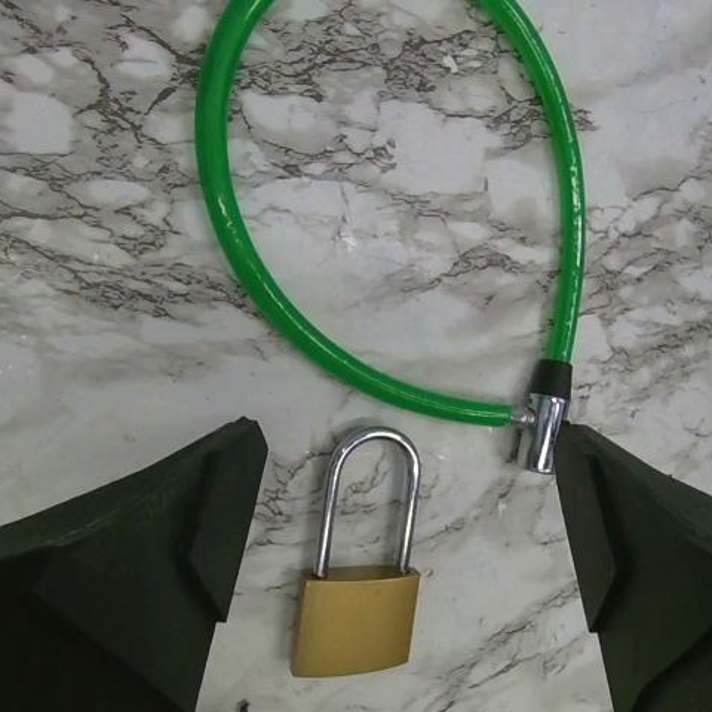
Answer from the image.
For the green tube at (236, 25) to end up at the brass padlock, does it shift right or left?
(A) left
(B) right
B
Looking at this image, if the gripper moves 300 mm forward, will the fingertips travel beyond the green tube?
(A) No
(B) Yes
B
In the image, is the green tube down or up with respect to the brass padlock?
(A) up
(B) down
A
